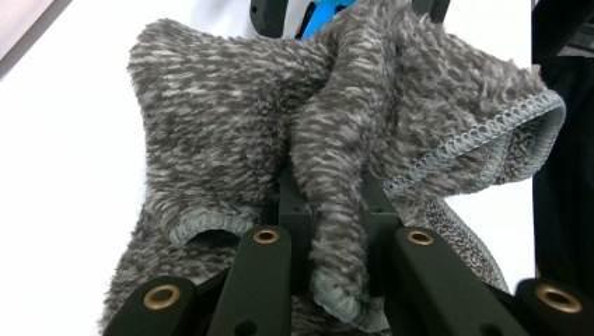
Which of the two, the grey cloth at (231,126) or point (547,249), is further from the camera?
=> point (547,249)
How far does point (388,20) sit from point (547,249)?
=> 0.235 metres
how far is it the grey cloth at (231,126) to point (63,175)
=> 0.111 metres
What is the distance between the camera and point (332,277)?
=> 0.073 metres
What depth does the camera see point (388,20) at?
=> 0.090 metres
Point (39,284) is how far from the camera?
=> 0.131 metres
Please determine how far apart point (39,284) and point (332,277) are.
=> 0.136 metres
